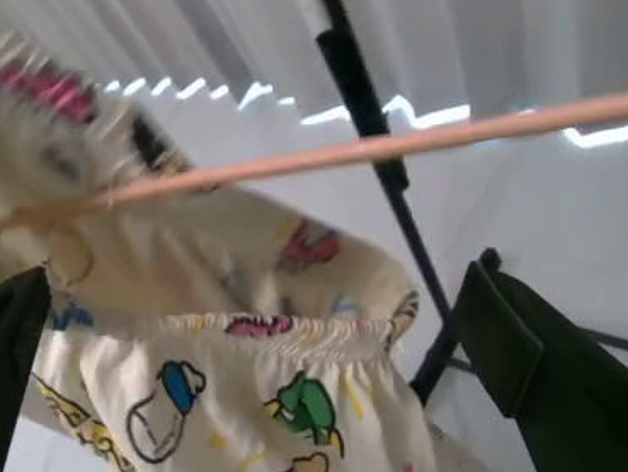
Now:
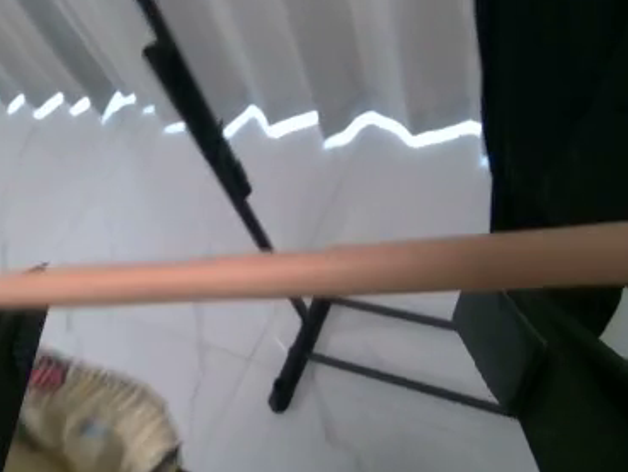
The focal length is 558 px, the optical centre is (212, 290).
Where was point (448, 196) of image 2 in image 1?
[622, 203]
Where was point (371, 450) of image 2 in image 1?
[510, 471]
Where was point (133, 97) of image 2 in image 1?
[270, 88]
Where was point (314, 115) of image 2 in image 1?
[465, 109]
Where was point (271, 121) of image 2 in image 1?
[418, 113]
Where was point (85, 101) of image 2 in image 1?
[224, 88]
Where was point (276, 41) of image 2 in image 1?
[434, 29]
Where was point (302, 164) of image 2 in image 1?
[450, 160]
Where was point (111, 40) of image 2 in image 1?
[257, 28]
